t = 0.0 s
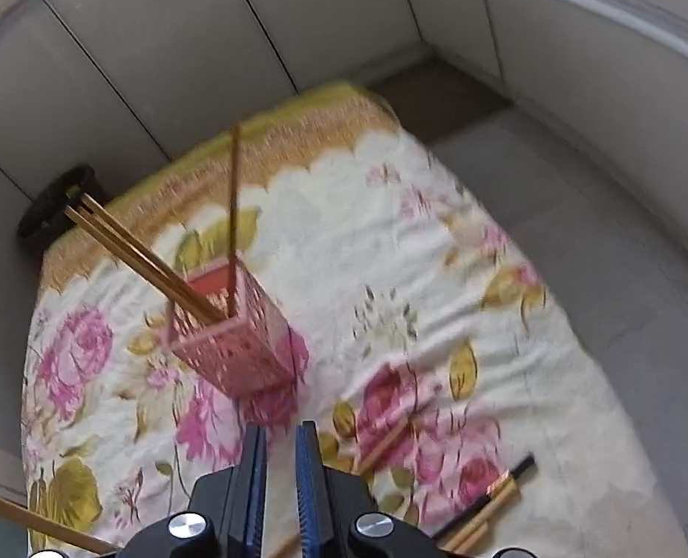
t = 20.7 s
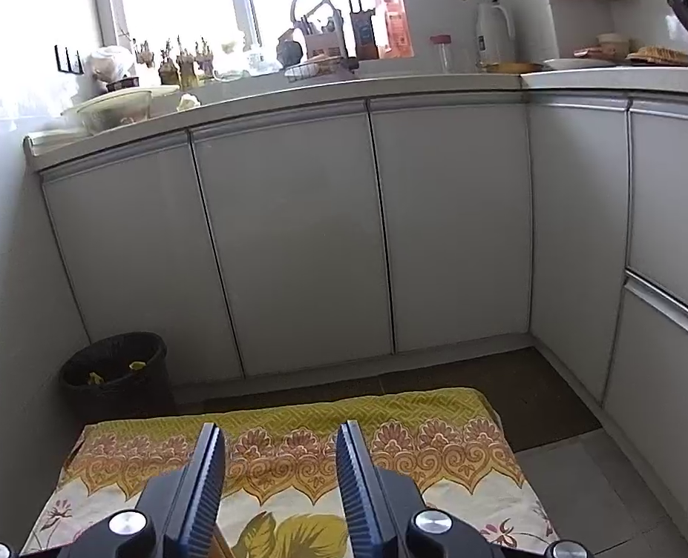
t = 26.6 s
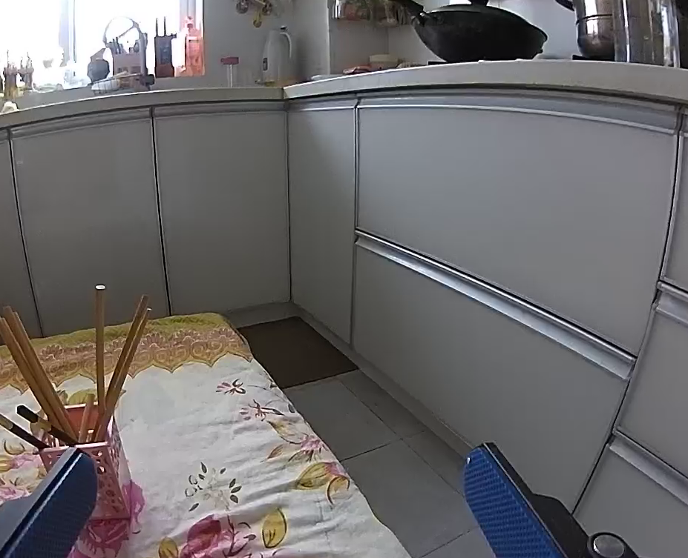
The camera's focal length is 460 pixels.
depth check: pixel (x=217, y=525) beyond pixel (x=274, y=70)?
no
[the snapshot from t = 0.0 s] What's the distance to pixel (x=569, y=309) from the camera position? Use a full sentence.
Looking through the camera, pixel (x=569, y=309) is about 26.8 in away.
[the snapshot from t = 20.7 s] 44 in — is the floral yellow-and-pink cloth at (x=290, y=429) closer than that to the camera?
yes
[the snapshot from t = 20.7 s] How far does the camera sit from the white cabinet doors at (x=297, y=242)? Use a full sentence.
The estimated depth of the white cabinet doors at (x=297, y=242) from the camera is 41.8 in.
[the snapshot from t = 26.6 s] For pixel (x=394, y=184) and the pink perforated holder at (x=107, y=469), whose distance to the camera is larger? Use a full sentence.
Comparing how far pixel (x=394, y=184) and the pink perforated holder at (x=107, y=469) are from the camera, the farther is pixel (x=394, y=184).
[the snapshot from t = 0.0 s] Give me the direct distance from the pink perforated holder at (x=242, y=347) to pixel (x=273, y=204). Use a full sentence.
The 3D distance between the pink perforated holder at (x=242, y=347) and pixel (x=273, y=204) comes to 10.0 in.
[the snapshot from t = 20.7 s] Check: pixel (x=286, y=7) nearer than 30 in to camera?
no
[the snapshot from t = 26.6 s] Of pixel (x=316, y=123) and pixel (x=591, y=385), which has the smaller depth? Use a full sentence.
Of the two, pixel (x=316, y=123) and pixel (x=591, y=385), the one nearest the camera is pixel (x=591, y=385).
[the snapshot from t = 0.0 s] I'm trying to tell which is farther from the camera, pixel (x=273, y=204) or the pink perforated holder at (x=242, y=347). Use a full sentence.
Of pixel (x=273, y=204) and the pink perforated holder at (x=242, y=347), the one with the larger depth is pixel (x=273, y=204).
